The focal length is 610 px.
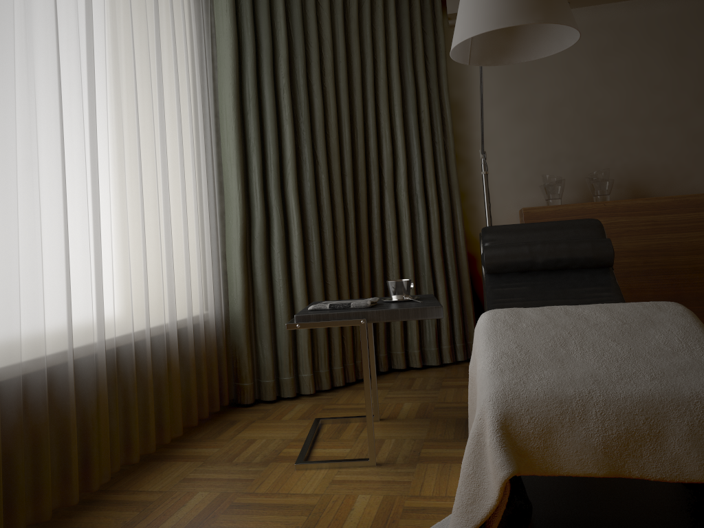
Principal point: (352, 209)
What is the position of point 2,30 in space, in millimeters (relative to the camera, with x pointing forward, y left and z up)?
(1707, 983, 503)

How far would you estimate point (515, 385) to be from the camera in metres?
1.49

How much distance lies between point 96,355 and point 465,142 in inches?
108

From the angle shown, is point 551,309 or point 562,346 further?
point 551,309

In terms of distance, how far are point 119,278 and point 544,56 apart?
5.84 feet

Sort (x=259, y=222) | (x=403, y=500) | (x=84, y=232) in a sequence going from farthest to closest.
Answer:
1. (x=259, y=222)
2. (x=84, y=232)
3. (x=403, y=500)

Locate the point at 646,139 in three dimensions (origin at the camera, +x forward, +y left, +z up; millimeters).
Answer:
(3768, -1828, 435)

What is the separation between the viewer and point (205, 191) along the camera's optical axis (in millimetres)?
2825

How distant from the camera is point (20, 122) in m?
1.77

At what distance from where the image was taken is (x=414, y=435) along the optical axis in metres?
2.34

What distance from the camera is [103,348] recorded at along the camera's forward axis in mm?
2007

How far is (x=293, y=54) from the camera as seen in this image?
3258 millimetres

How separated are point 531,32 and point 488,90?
1.68 meters

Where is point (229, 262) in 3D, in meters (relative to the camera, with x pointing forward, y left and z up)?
(3.01, 0.61, -0.27)

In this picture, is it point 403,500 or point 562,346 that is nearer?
point 562,346

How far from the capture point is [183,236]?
260 centimetres

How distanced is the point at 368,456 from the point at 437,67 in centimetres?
250

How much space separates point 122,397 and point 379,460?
3.04 ft

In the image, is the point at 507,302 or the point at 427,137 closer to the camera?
the point at 507,302

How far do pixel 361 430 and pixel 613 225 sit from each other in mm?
1867

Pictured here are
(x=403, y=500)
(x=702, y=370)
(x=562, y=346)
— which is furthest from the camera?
(x=403, y=500)

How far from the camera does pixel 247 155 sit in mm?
3082

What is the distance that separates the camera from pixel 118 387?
213cm
